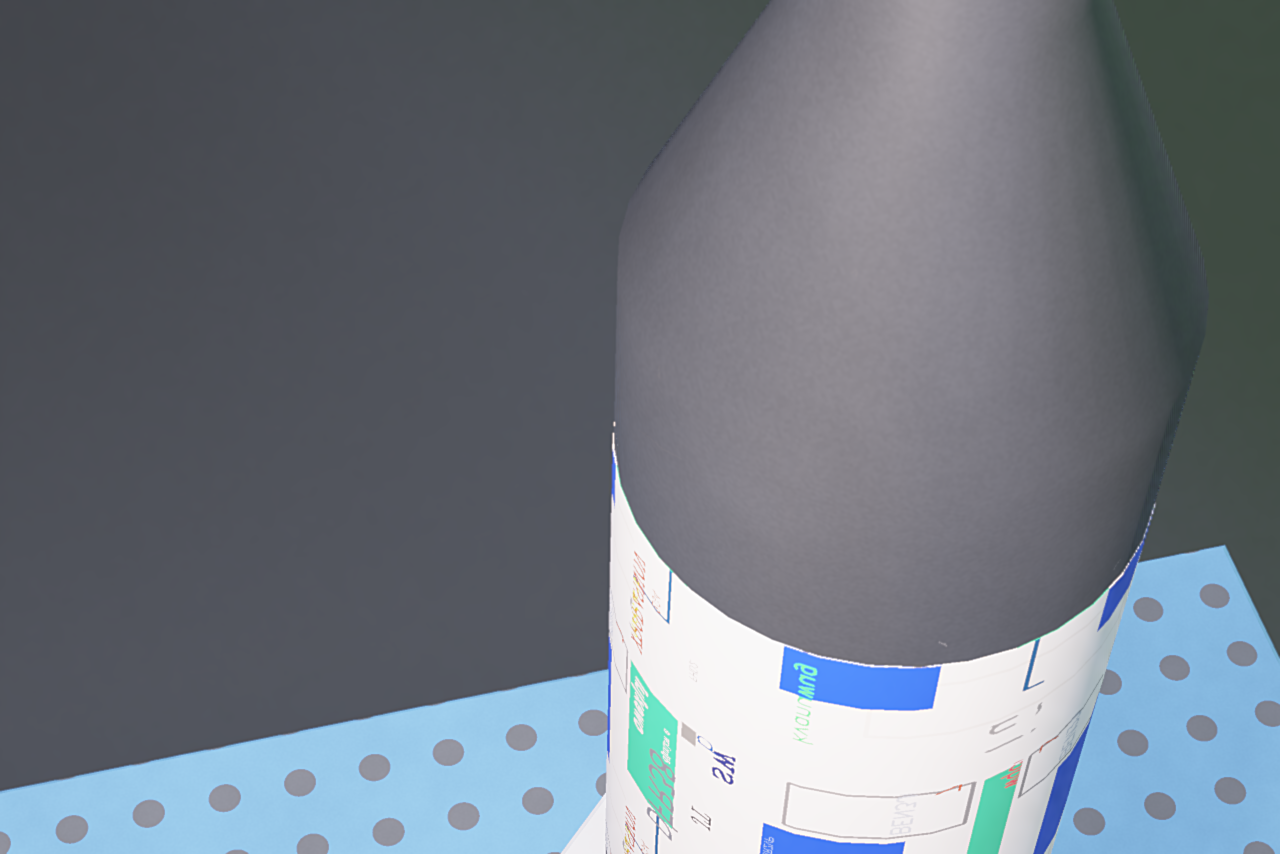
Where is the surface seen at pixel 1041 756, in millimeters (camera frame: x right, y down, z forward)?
(58, 47, 367)

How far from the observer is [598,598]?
5.505ft

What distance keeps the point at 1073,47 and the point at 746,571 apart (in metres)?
0.083

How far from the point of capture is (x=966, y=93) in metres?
0.280

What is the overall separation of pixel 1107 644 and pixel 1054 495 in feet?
0.195

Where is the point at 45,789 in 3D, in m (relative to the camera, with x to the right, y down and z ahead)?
(-0.175, 0.107, 0.750)

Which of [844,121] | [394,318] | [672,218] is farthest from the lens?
[394,318]

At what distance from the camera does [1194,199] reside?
1.915 m

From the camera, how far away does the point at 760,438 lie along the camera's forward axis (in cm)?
30.7

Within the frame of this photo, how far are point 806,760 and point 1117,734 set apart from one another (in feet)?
1.429

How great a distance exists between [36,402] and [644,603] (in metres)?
1.476

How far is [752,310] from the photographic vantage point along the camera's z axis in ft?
0.991

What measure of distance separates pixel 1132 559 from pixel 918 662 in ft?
0.116

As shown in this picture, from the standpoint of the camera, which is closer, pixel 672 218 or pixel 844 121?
pixel 844 121

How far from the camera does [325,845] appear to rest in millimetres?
741

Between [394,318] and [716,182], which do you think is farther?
[394,318]

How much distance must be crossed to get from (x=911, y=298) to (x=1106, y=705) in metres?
0.506

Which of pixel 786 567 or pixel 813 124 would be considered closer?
pixel 813 124

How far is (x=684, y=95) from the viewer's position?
6.472ft

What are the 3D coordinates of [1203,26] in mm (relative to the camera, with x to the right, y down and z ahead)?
(449, -319, 2034)

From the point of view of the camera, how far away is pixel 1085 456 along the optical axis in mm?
307

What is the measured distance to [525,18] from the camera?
6.638 ft

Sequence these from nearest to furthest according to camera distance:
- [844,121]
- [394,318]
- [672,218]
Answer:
[844,121] < [672,218] < [394,318]
